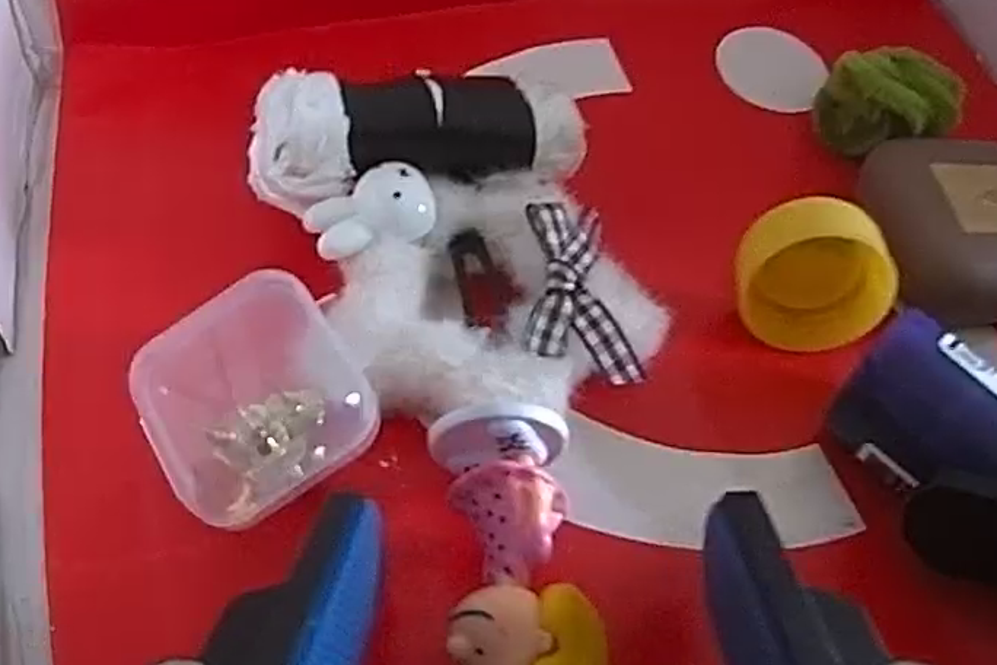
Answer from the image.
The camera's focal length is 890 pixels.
**If a level laser beam moves downward across the image from its top, which of the green scrunchie or the yellow cap at pixel (811, 267) does it cross first?**
The green scrunchie.

**Reading the photo right to left like a line of Arabic text, do you come to the green scrunchie before or after the photo's centre?**
Before.

**If this image loads line by line from the bottom up, which of the yellow cap at pixel (811, 267) or the green scrunchie appears on screen first?**
The yellow cap.

**Would tapping the yellow cap at pixel (811, 267) from the right move it closer to the middle of the image?**
Yes.

